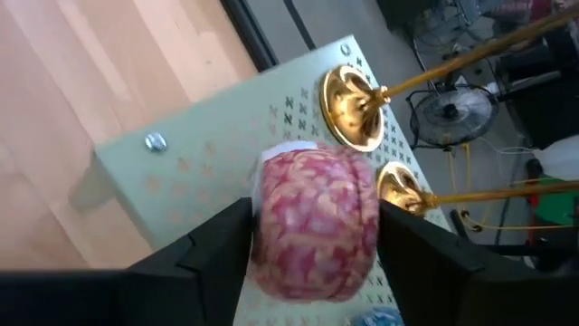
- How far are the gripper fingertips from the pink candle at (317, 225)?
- 0.029 meters
